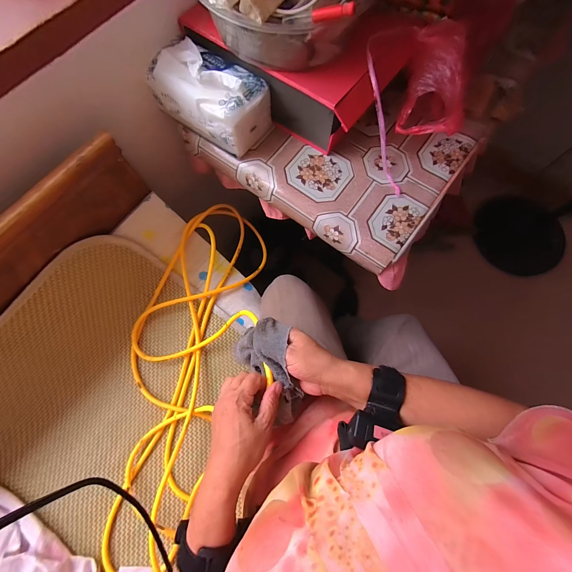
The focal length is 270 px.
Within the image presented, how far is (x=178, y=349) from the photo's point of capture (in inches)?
20.00

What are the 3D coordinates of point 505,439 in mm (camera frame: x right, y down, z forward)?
(215, 151, 264)

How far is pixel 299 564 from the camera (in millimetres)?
186

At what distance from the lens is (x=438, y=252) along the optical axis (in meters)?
1.198

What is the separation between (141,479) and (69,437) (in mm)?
151

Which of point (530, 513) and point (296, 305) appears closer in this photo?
point (530, 513)

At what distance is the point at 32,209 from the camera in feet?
1.101

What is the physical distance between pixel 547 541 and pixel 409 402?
15.6cm

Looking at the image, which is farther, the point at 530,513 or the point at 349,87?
the point at 349,87

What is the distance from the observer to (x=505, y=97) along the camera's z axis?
1.417ft

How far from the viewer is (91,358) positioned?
0.489 m

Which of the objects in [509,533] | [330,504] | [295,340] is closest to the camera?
[509,533]

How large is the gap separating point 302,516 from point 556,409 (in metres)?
0.261

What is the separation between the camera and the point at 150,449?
46.4cm

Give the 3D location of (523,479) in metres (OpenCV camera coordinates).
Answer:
(0.163, 0.133, 0.185)

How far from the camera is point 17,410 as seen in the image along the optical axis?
0.450 m

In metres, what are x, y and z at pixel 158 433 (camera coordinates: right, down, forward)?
(-0.223, 0.257, 0.469)

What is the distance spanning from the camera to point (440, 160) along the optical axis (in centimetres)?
41.9

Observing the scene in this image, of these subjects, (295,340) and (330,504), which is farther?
(295,340)

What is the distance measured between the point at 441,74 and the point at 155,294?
0.564 meters

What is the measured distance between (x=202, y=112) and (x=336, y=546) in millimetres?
494

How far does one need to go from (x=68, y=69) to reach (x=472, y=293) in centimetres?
144.9

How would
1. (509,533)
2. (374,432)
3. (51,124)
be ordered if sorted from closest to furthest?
(509,533)
(374,432)
(51,124)
